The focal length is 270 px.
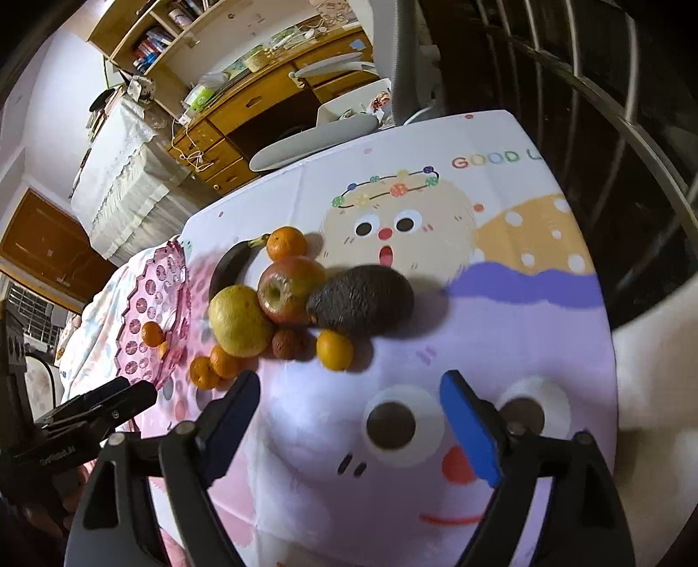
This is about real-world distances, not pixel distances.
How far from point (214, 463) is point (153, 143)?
1.721 meters

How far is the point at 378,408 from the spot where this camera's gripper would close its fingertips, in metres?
0.093

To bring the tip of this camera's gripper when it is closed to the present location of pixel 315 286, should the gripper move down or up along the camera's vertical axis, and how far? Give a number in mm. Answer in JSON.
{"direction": "up", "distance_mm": 48}

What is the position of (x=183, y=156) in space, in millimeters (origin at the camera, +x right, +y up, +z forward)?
(-890, 767, 1065)

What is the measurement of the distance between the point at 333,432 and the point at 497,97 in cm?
85.3

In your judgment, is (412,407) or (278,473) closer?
(412,407)

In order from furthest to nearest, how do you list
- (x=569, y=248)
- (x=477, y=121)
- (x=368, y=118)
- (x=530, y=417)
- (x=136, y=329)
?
(x=136, y=329)
(x=368, y=118)
(x=477, y=121)
(x=569, y=248)
(x=530, y=417)

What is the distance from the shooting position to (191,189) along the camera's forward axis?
129.8 cm

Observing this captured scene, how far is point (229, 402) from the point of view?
3.48 inches

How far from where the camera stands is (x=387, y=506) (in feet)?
0.548

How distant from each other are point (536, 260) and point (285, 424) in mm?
274

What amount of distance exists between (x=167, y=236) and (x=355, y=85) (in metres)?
1.527

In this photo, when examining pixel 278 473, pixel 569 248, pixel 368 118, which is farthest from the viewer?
pixel 368 118

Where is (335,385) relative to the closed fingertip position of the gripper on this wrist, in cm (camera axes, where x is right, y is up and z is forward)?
(-1.4, -3.8, 9.8)

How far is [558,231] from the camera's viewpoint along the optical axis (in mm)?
183

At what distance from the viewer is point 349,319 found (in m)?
0.193

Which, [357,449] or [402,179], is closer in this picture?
[357,449]

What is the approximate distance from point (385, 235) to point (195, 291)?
0.323 metres

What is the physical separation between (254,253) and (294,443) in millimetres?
248

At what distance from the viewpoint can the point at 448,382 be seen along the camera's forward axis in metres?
0.107

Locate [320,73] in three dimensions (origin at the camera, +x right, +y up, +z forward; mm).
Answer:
(-99, 751, 641)

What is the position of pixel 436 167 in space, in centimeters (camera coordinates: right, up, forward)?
(9.8, 15.3, 26.8)

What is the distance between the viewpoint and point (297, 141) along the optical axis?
38.1cm

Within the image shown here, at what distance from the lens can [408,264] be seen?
240 mm

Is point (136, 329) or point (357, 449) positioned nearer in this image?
point (357, 449)

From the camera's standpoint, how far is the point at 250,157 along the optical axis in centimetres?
121.0

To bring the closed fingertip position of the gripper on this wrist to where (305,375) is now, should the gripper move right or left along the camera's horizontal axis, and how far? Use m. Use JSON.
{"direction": "left", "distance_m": 0.043}
